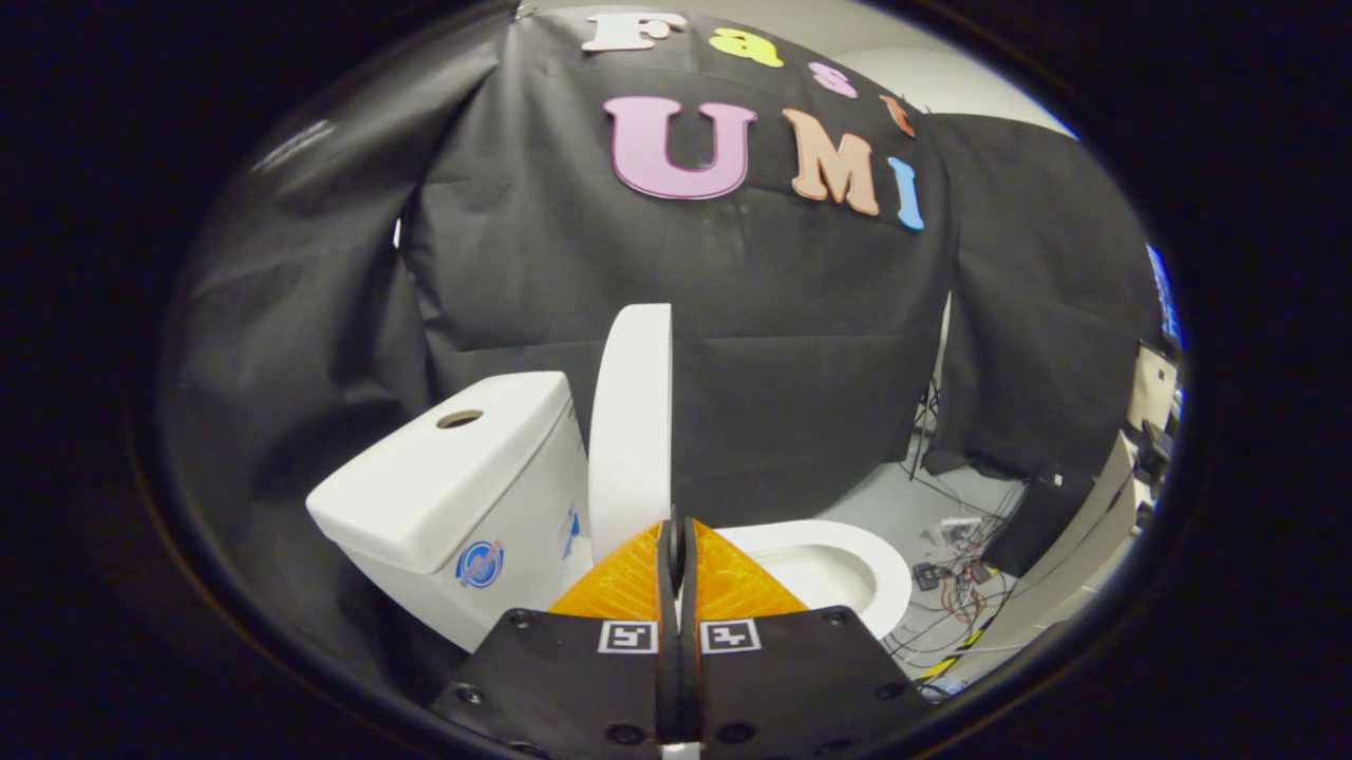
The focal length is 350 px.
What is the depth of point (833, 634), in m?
0.056
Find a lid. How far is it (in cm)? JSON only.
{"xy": [631, 407], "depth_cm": 14.4}
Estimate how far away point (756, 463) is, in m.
0.818
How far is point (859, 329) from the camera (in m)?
0.777
